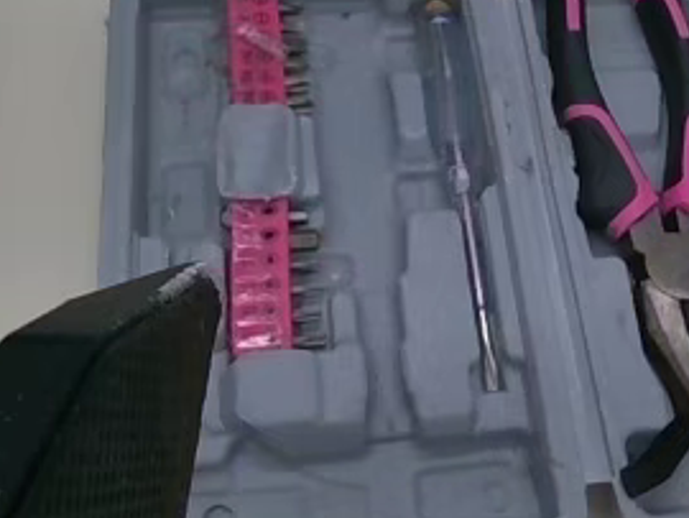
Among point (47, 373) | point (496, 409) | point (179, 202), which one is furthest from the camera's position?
point (179, 202)

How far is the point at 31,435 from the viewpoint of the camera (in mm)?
68

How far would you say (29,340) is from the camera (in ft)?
0.255

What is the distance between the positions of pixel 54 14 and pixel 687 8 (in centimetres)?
21.1

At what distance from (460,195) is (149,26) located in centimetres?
11.6

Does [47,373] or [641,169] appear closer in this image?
[47,373]

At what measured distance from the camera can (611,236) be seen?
284mm

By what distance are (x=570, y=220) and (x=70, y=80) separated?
0.164 metres

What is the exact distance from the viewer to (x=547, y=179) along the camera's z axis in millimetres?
289

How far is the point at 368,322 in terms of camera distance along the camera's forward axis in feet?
0.908

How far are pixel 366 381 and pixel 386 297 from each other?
0.027m

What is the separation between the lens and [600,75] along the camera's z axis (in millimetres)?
314

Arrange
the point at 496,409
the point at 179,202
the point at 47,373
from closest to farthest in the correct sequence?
the point at 47,373 < the point at 496,409 < the point at 179,202

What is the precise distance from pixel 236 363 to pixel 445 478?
0.202 feet

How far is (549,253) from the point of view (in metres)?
0.276

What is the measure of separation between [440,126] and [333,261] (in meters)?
0.056

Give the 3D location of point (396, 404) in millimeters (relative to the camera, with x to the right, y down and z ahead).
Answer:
(14, 39, 267)

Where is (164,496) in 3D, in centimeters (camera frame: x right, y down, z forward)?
(-1.5, 2.0, 8.9)

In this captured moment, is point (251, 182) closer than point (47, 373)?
No

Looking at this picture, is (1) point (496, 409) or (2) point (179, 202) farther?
(2) point (179, 202)

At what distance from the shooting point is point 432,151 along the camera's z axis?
0.304 meters

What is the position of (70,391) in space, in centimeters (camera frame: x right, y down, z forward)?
(-1.8, 0.9, 7.1)

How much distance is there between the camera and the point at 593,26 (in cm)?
32.4
